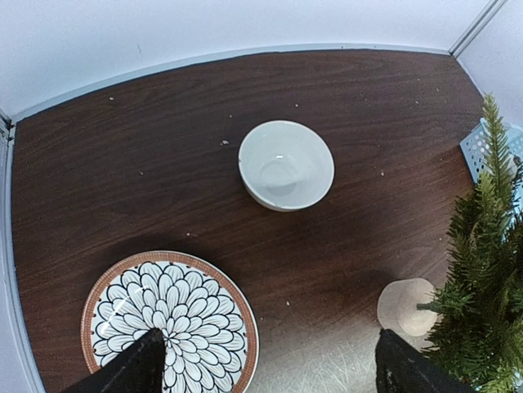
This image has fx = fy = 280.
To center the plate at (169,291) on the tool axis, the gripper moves 12.0 cm to the left and 13.0 cm down.
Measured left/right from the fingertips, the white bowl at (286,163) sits 2.0 cm to the right.
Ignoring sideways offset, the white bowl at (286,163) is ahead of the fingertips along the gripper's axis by 30.0 cm.
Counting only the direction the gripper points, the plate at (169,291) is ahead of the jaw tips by 16.8 cm.
